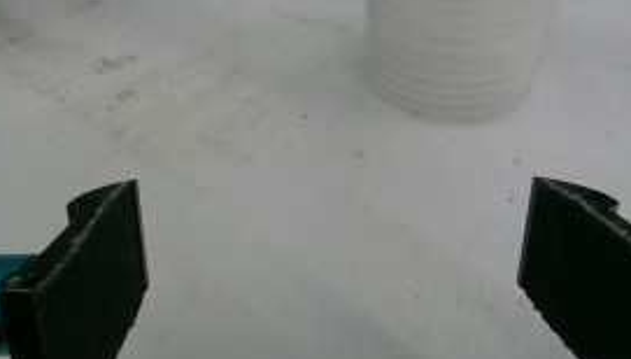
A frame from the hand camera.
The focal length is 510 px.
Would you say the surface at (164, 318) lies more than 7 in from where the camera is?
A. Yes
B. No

B

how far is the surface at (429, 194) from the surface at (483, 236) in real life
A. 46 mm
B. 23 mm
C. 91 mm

B

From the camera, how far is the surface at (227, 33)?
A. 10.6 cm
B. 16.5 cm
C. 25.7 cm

C

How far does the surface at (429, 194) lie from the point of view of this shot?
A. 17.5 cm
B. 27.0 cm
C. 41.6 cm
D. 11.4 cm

A

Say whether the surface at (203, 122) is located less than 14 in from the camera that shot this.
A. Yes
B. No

A

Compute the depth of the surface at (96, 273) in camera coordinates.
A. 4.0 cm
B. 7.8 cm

B

